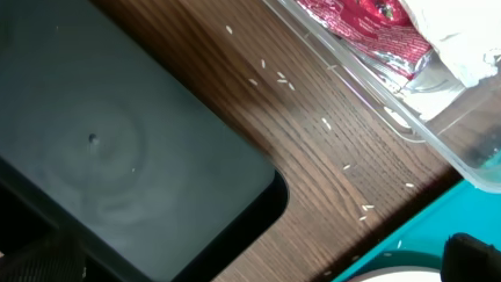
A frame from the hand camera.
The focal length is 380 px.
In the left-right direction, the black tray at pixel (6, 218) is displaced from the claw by 20.4 cm left.
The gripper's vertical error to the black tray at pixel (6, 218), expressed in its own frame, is 13.3 cm down.
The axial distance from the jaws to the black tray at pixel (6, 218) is 15.9 cm.
